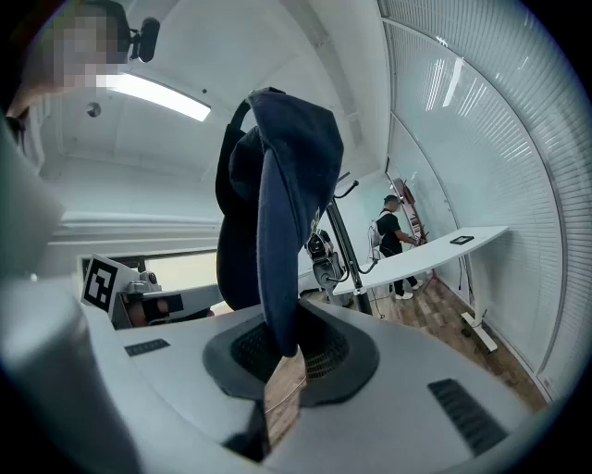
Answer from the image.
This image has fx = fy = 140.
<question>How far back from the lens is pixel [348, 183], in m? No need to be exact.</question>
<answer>3.40 metres</answer>
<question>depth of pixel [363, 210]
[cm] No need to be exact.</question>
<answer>318 centimetres</answer>
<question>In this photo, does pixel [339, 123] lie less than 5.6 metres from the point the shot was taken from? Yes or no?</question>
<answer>yes</answer>
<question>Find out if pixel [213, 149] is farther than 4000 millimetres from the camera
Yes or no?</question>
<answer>no</answer>
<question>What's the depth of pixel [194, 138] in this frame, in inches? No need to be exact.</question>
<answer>66 inches</answer>
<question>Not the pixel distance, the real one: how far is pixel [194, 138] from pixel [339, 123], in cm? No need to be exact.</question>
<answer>271 centimetres</answer>
